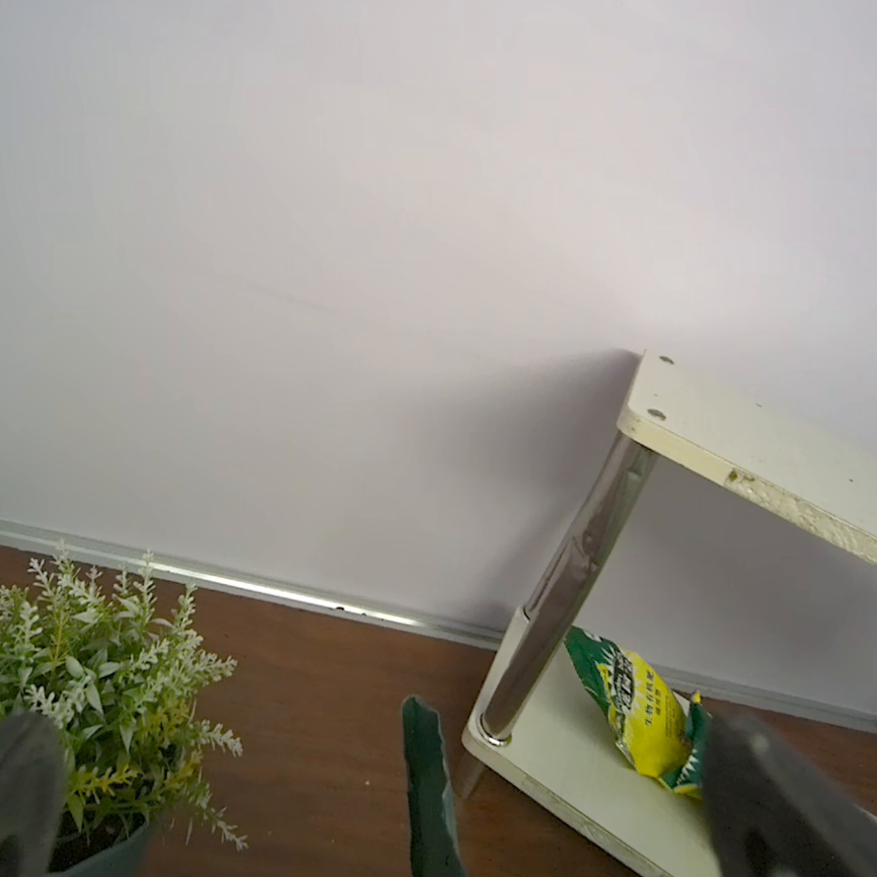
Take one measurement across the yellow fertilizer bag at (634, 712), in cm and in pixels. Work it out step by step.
Actual size ≈ 6.2 cm
Edges: (616, 741), (658, 676)
Size in pixels = √((658 - 616)² + (741 - 676)²) = 77 px
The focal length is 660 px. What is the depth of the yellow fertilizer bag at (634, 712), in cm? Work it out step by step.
Distance from the camera = focal length × actual size / size in pixels = 660 × 6.2 / 77 = 53.1 cm
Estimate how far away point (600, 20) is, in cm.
50.5
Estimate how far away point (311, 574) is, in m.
0.688
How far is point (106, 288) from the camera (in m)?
0.567
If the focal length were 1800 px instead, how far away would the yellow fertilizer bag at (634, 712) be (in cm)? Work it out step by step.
Distance from the camera = focal length × actual size / size in pixels = 1800 × 6.2 / 77 = 144.9 cm
